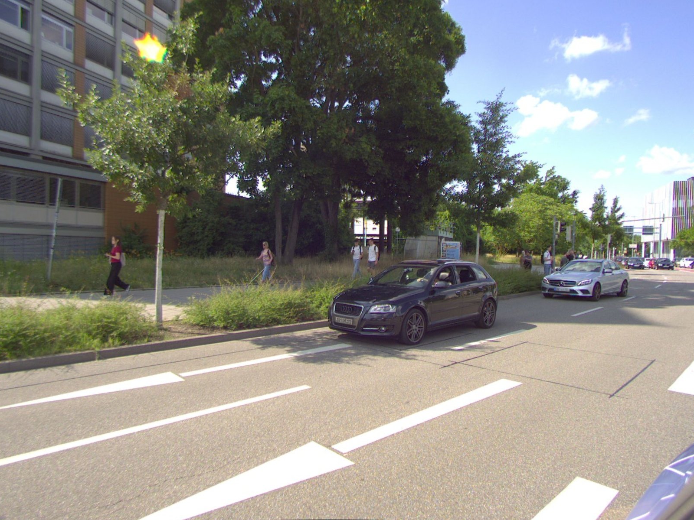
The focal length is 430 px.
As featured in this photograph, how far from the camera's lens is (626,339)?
8112mm

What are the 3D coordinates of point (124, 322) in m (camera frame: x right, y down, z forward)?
(-3.53, 0.95, 6.75)

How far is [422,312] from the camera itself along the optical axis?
760 cm

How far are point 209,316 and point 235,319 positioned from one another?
21.3 inches

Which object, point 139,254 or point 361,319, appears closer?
point 361,319

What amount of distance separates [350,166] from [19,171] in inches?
600

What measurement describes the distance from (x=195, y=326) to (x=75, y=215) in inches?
692

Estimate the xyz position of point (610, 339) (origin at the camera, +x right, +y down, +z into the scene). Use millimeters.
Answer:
(4763, 1389, 7955)

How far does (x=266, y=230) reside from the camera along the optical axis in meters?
30.5

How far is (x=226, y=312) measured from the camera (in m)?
8.22

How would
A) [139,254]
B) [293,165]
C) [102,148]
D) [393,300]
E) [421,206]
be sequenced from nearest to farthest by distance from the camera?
1. [102,148]
2. [393,300]
3. [293,165]
4. [421,206]
5. [139,254]

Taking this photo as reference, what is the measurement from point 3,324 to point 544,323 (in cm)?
997

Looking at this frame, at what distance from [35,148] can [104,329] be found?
105ft

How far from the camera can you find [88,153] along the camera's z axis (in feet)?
24.3

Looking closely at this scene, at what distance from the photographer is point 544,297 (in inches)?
614

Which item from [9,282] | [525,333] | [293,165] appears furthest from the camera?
[293,165]

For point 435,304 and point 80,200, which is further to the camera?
point 80,200

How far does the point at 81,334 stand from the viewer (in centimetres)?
631

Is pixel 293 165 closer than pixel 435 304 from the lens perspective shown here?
No

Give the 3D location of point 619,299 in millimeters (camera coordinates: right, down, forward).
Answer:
(9597, 1327, 15534)

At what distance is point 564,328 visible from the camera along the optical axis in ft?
30.4

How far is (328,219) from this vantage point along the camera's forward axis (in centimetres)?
2692

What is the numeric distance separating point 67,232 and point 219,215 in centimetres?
1076
